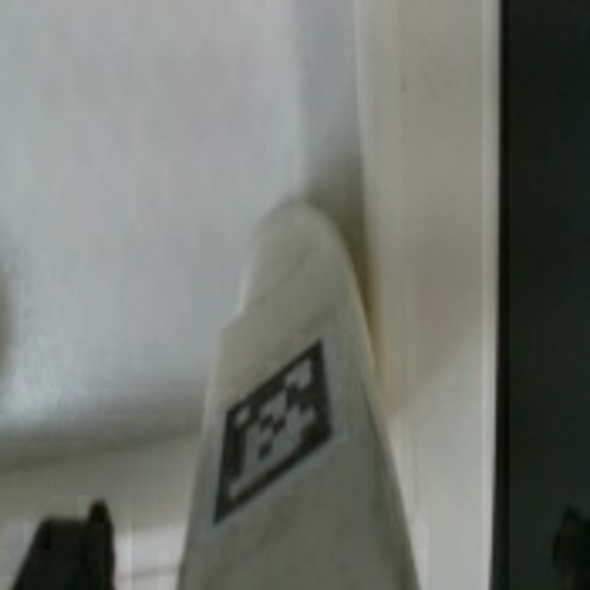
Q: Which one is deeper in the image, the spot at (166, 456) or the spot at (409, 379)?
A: The spot at (166, 456).
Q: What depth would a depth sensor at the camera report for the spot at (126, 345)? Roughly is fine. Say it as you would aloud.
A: One hundred fifty millimetres.
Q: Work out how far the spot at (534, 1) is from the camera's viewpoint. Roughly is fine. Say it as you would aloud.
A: One hundred thirty-five millimetres.
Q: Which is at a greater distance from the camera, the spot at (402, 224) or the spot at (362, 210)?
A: The spot at (362, 210).
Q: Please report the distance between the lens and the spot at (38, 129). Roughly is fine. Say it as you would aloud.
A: One hundred thirty-seven millimetres.
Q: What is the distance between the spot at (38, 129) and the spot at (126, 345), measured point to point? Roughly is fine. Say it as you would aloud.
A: Thirty-nine millimetres.
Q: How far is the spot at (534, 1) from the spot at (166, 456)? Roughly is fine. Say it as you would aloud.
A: One hundred nineteen millimetres.
